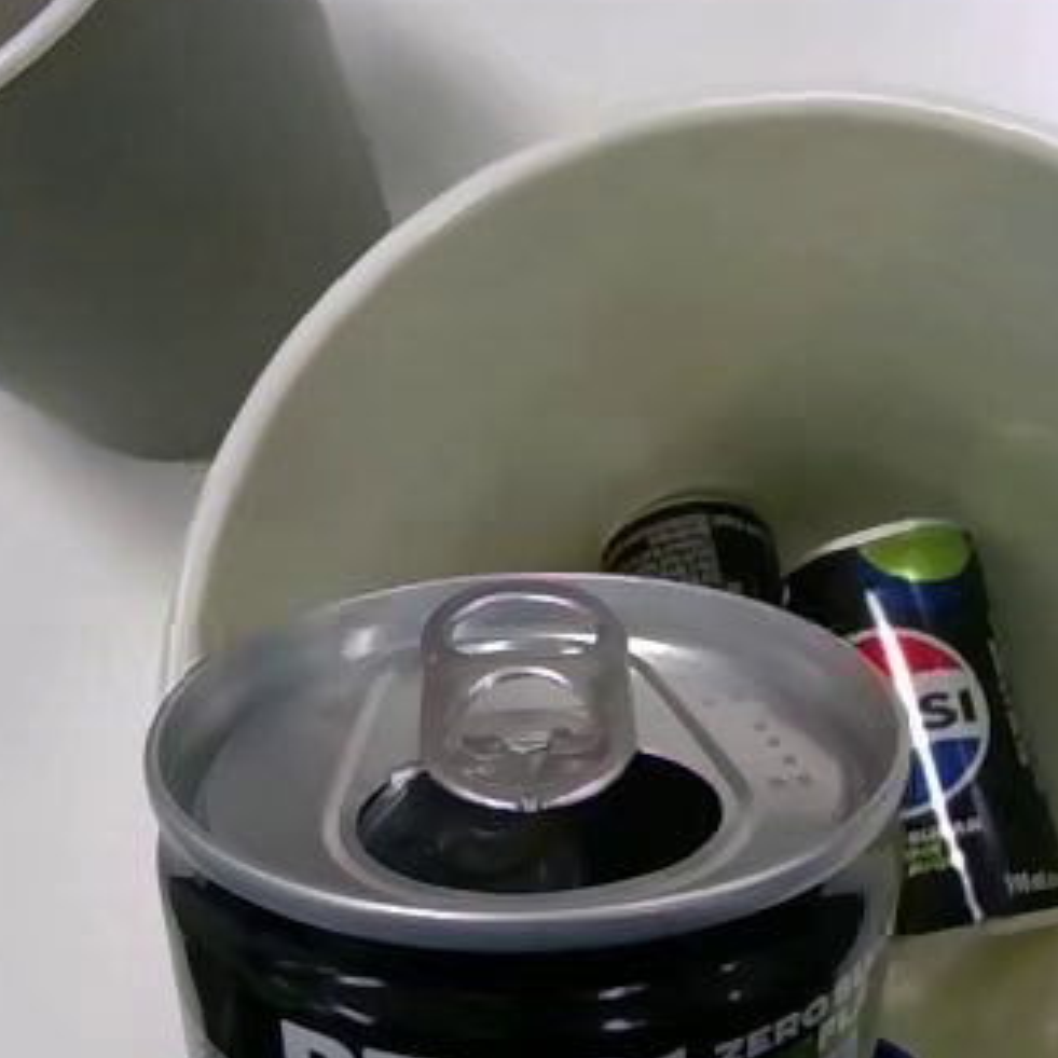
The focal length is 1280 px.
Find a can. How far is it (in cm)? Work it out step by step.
Pixel: (975, 823)
Edges: (870, 532), (984, 927)
Apparent size = √((984 − 870)² + (927 − 532)²) = 411 px
Physical size ≈ 10.2 cm
Depth = focal length × physical size / apparent size = 1280 × 10.2 / 411 = 31.8 cm
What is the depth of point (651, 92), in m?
0.49
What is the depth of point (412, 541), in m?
0.30
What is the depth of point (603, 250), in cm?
25.6
